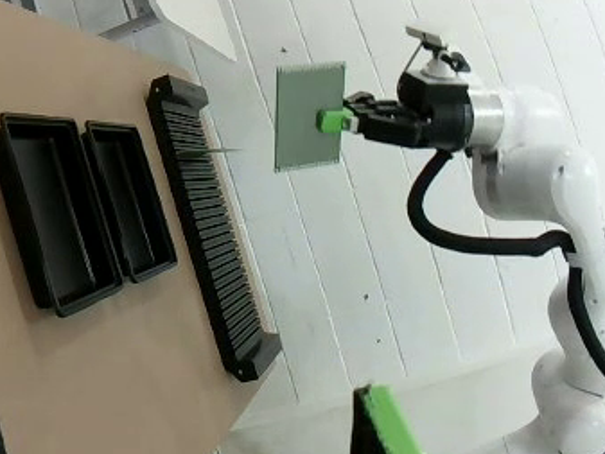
| farther of the spot at pixel x=176, y=390 and the spot at pixel x=338, y=9 | the spot at pixel x=338, y=9 |
| estimated 3D distance, the spot at pixel x=99, y=149 to the spot at pixel x=512, y=366 | 166.5 cm |
| point-to-point distance the spot at pixel x=108, y=176–the spot at pixel x=334, y=266 | 145.0 cm |
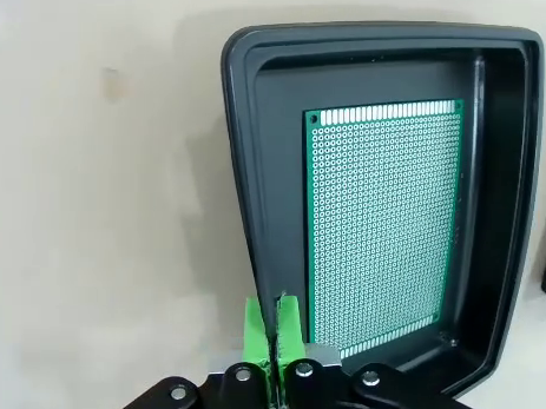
| farther of the spot at pixel x=215, y=291 and the spot at pixel x=419, y=61 | the spot at pixel x=215, y=291 |
| estimated 3D distance, the spot at pixel x=215, y=291 to the spot at pixel x=374, y=171 | 8.5 cm |
| point-to-point distance the spot at pixel x=71, y=334–the spot at pixel x=86, y=315 | 1.3 cm |
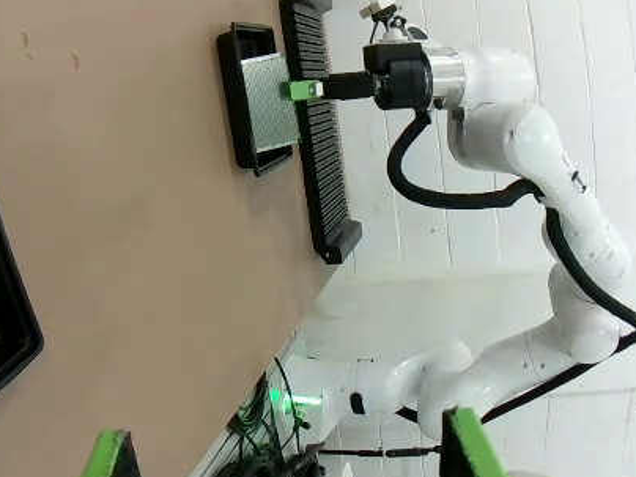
| farther of the spot at pixel x=233, y=35 and the spot at pixel x=543, y=433 | the spot at pixel x=543, y=433 |
| estimated 3D distance, the spot at pixel x=211, y=2 to the spot at pixel x=188, y=440 | 49.7 cm |
| point-to-point distance the spot at pixel x=136, y=318–the spot at pixel x=233, y=35 | 35.1 cm |
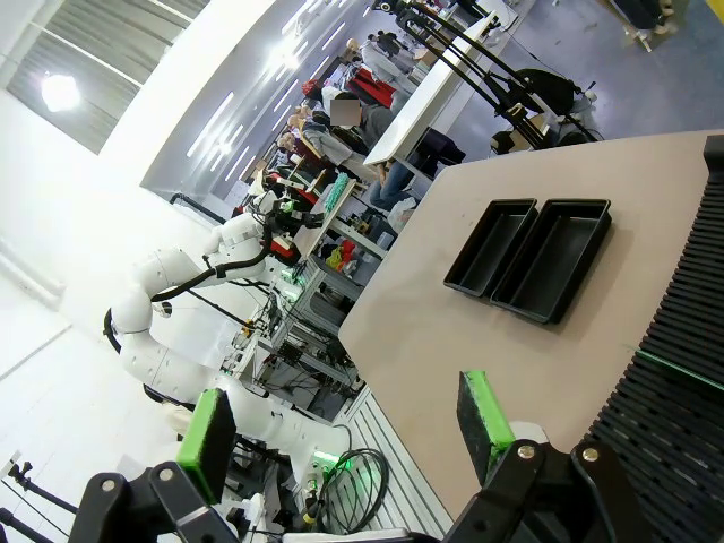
| farther of the spot at pixel x=387, y=141 and the spot at pixel x=129, y=515 | the spot at pixel x=387, y=141 |
| estimated 3D distance, the spot at pixel x=387, y=141 to the spot at pixel x=440, y=137 | 110.4 cm |
| point-to-point distance the spot at pixel x=355, y=154–the spot at pixel x=129, y=515 | 524.3 cm |
